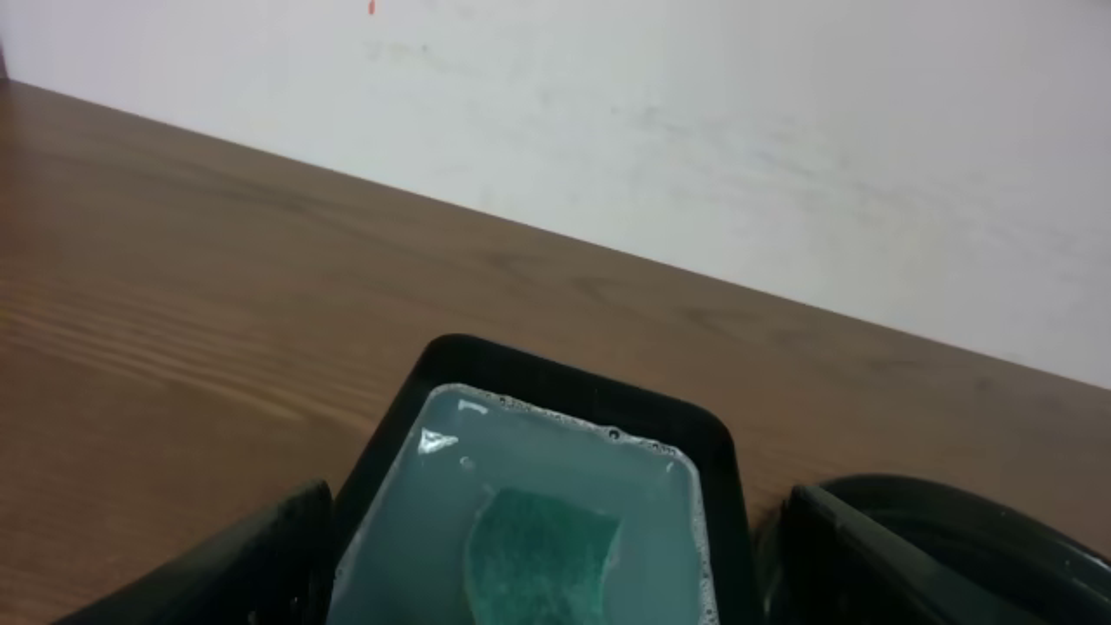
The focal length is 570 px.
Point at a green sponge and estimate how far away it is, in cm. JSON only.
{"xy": [542, 540], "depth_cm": 25.1}
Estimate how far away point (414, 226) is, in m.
0.547
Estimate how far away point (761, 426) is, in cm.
42.8
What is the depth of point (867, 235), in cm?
60.7
